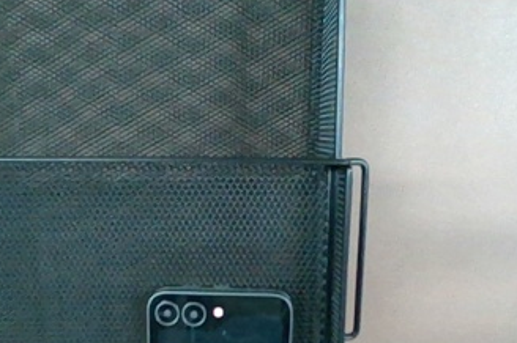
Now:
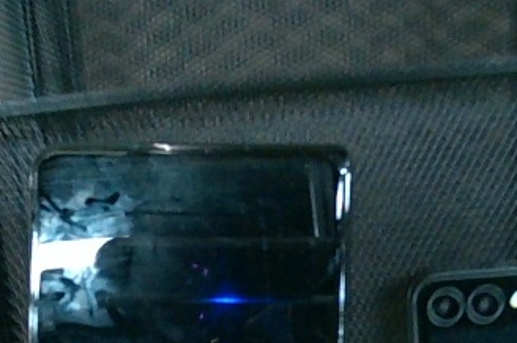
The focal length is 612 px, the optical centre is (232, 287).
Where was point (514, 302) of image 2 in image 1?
[216, 314]
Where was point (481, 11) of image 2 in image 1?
[280, 78]
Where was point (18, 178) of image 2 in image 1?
out of view
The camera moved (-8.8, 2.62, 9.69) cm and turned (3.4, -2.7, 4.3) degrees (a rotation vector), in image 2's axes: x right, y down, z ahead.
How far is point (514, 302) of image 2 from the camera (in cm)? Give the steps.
In image 1: (216, 314)
Lens distortion: small
With the camera's turn undone = (216, 314) rotated by (-3.4, 2.7, -4.3) degrees = (248, 351)
Parallax in x = 248 - 514 = -266 px
Pixels from centre = 248 - 232 = 16 px
Depth = (focal length * move right - pixels from centre * move ahead) / parallax = (612 * (-8.8) - 16 * 9.69) / (-266) = (-5385.6 - 155.04) / (-266) = -5540.64 / (-266) = 20.8 cm
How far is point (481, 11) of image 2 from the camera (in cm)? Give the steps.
In image 1: (280, 78)
Lens distortion: small
With the camera's turn undone = (280, 78) rotated by (-3.4, 2.7, -4.3) degrees = (294, 113)
Parallax in x = 294 - 481 = -187 px
Pixels from centre = 294 - 232 = 62 px
Depth = (focal length * move right - pixels from centre * move ahead) / parallax = (612 * (-8.8) - 62 * 9.69) / (-187) = (-5385.6 - 600.78) / (-187) = -5986.38 / (-187) = 32.0 cm
